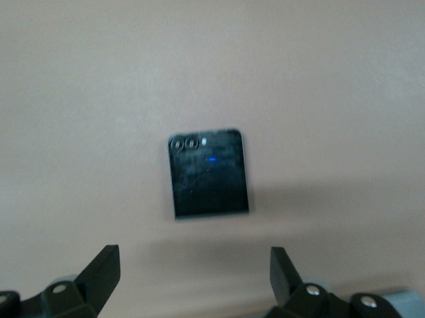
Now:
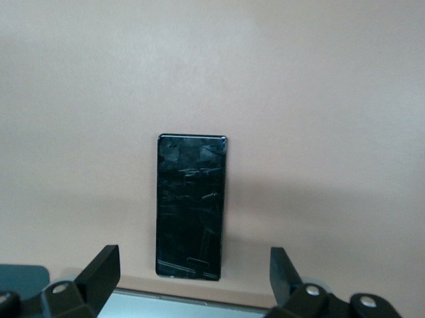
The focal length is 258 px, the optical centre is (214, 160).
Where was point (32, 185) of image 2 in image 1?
[68, 249]
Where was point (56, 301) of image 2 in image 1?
on the gripper
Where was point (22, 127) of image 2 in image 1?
[43, 190]
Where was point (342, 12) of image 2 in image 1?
out of view
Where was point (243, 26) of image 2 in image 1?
[237, 19]
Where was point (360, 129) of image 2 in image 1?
[387, 81]
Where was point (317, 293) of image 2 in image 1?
on the gripper
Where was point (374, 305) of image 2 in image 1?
on the gripper
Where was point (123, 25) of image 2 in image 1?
[118, 56]
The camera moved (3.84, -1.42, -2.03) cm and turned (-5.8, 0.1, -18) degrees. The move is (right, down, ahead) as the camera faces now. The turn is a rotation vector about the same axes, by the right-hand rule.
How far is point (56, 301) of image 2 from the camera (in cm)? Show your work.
Same point in image 1: it moves with the camera, so can't triangulate
Estimated depth: about 9.8 cm
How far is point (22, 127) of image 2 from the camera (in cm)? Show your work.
Same point in image 1: (43, 190)
Lens distortion: small
Without the rotation = (43, 190) rotated by (5.8, -0.1, 18) degrees = (45, 110)
Disparity in x = 45 - 22 = 23 px
Pixels from centre = 45 - 214 = -169 px
Depth = (focal length * move right - pixels from centre * move ahead) / disparity = (258 * 3.84 - (-169) * (-2.03)) / 23 = (990.72 - 343.07) / 23 = 647.65 / 23 = 28.2 cm
